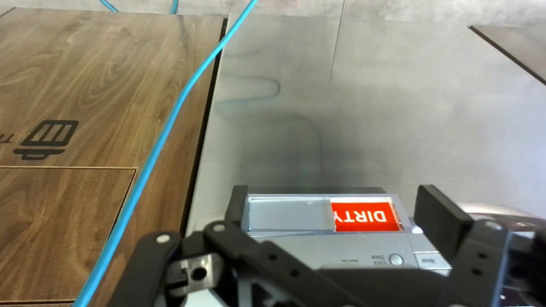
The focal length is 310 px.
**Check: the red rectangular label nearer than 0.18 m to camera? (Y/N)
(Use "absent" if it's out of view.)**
N

